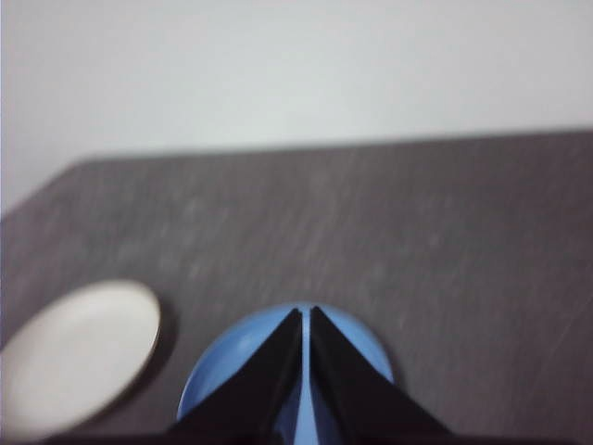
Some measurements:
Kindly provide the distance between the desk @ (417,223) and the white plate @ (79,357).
about 44.6 cm

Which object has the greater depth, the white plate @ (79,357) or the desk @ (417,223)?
the desk

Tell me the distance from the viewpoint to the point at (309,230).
about 60.0 cm

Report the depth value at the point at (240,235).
about 62.4 cm

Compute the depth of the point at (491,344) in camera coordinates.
about 40.5 cm

